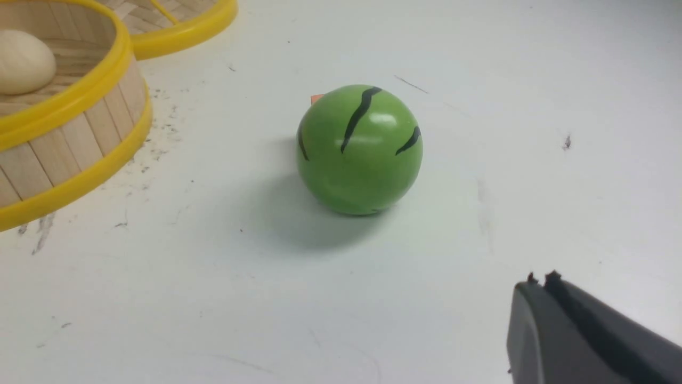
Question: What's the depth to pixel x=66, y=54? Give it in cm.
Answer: I'd say 40.2 centimeters.

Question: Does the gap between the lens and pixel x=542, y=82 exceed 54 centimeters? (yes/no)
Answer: No.

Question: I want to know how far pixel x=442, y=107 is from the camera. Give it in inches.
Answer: Depth: 15.4 inches.

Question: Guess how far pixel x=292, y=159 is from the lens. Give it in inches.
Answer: 13.5 inches or so.

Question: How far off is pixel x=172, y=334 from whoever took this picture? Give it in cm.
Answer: Estimated at 24.1 centimeters.

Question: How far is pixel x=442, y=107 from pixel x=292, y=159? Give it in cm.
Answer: Best guess: 13.3 centimeters.

